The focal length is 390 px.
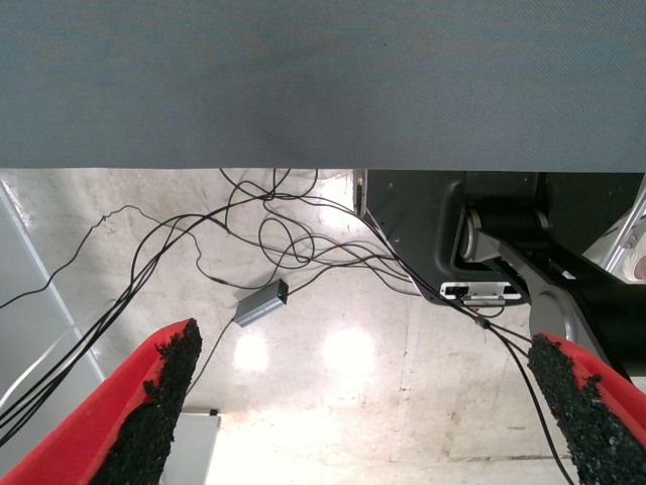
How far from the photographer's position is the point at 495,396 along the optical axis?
185.5 cm

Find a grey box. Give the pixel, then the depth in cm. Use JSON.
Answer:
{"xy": [260, 301], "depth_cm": 138.5}

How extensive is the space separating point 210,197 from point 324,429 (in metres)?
1.407

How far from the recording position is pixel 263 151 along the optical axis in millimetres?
212

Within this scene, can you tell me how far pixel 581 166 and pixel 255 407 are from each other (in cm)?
196.2

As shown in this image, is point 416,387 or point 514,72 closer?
point 514,72

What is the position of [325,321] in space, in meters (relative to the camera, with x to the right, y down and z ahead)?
(-0.017, 0.299, 1.564)

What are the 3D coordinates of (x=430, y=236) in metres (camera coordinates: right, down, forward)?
(0.241, -0.023, 0.939)

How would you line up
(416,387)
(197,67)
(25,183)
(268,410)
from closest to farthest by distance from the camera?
(197,67) < (25,183) < (416,387) < (268,410)

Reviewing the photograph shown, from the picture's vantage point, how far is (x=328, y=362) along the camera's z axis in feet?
5.615

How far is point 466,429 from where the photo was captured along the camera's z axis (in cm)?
203.2

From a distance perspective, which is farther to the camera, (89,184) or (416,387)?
(416,387)

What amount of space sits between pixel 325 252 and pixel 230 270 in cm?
35.1

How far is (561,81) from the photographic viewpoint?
0.192 metres

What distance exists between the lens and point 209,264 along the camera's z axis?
139.4 cm

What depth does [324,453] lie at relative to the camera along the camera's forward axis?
7.127 feet

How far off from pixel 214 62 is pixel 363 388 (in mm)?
1809

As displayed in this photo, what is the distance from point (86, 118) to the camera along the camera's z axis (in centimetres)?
20.3
